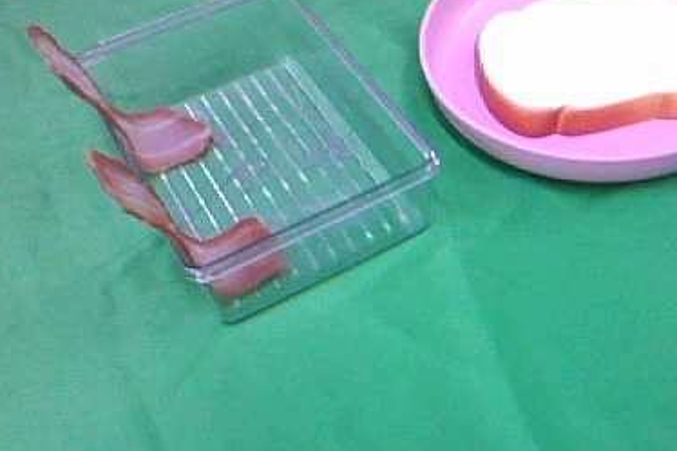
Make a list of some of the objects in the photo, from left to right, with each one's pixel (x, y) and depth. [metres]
- pink spoon: [116, 178], 0.387 m
- pink spoon: [162, 138], 0.519 m

